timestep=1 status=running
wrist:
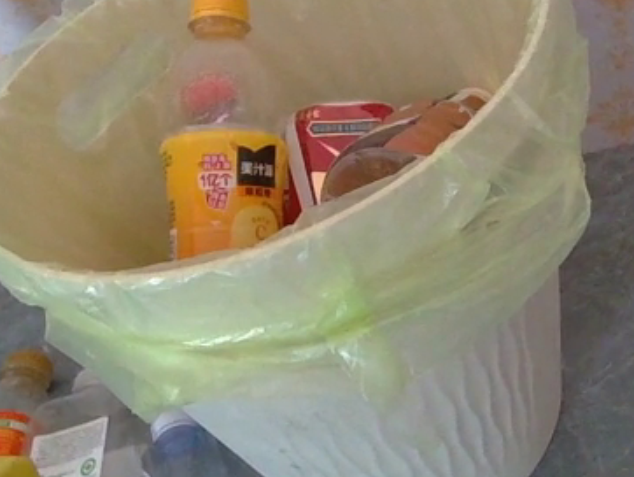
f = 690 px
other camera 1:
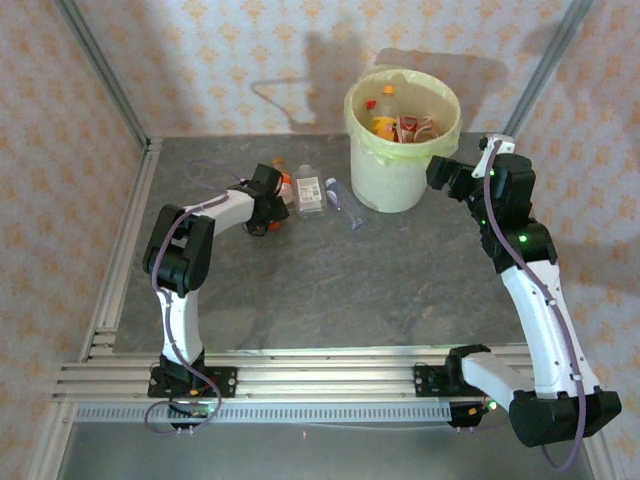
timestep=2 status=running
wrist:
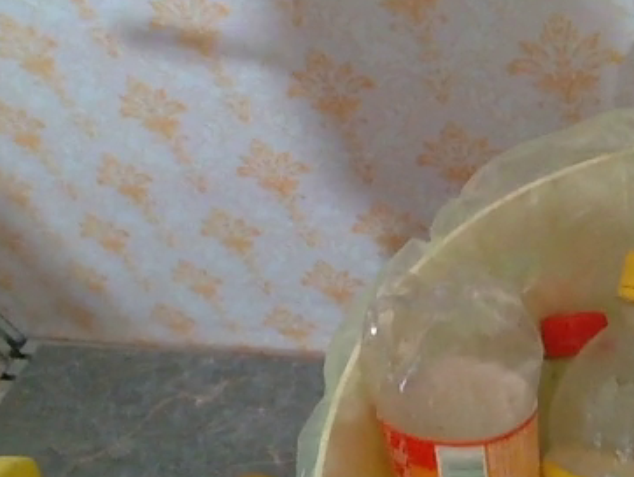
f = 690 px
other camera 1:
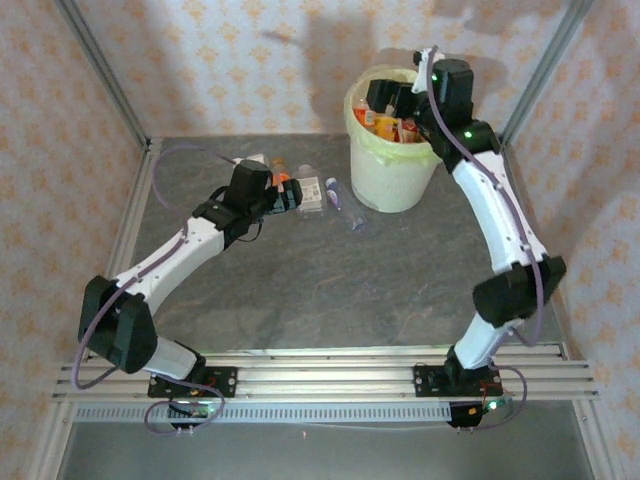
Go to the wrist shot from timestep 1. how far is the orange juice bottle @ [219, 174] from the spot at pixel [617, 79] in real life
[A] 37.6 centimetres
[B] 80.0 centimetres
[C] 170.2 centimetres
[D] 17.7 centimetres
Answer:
A
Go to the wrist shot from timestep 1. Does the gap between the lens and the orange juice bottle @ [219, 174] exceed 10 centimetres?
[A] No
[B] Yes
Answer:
B
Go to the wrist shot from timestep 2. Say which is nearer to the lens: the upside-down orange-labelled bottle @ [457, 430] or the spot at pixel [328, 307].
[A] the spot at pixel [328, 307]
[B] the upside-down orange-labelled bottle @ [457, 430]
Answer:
B
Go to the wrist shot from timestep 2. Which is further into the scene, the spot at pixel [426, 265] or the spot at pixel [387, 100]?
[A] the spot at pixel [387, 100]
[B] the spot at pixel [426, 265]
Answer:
A
